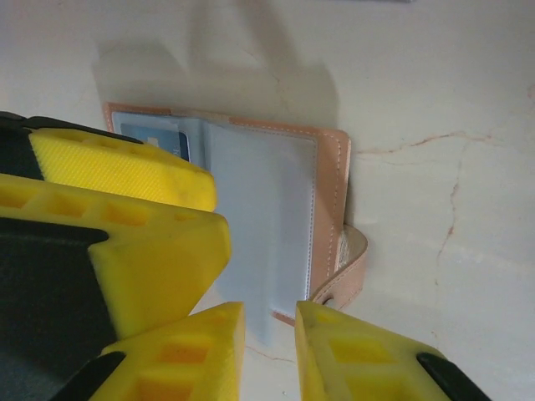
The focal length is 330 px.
If the arm picks up objects in order from the left of the image to the right, which does it grab first, the card at (163, 138) or the grey leaf at (267, 200)?
Options: the grey leaf | the card
=> the card
To reach the grey leaf at (267, 200) starting at the card at (163, 138), which would be the wrong way to move in the image, right or left?
Options: left | right
=> left
Sweeping a ruler's edge top-to-bottom across the picture, which object does it meet first, the grey leaf at (267, 200) or the card at (163, 138)?
Options: the card | the grey leaf
=> the card
